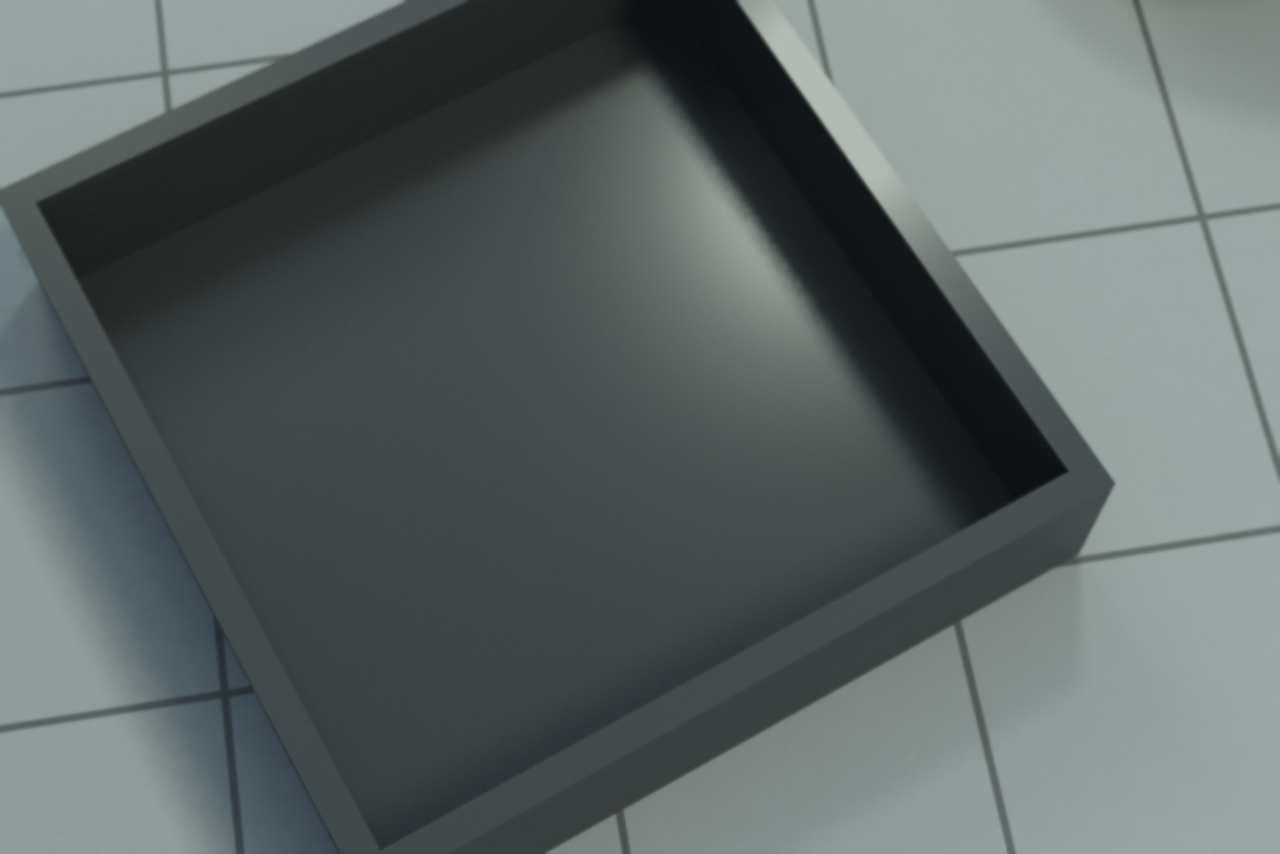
**Question:** Depth reading at the spot at pixel (959,773)? (Unit: m)
**Answer:** 0.338 m

**Question:** Say how far the spot at pixel (959,773) is from the spot at pixel (87,413). (Unit: m)
**Answer:** 0.147 m

**Question:** Has the spot at pixel (948,421) got more than 0.16 m of space between it and the camera? Answer yes or no.
**Answer:** yes

**Question:** distance camera the spot at pixel (70,242)
(Unit: m)
**Answer:** 0.357 m

**Question:** What's the distance to the spot at pixel (961,567) from the camera position? (Unit: m)
**Answer:** 0.320 m

**Question:** Length of the straight line joining the spot at pixel (985,589) and the spot at pixel (714,177)? (Unit: m)
**Answer:** 0.085 m

